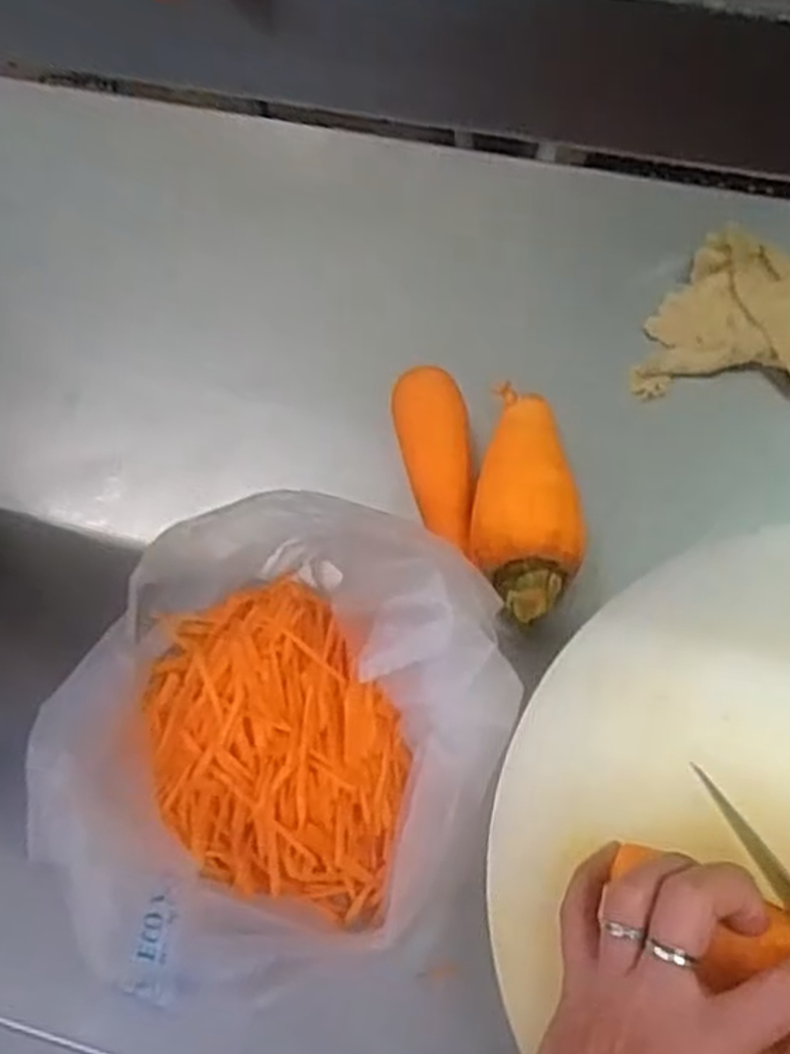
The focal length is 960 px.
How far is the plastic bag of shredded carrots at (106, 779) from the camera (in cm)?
51.2
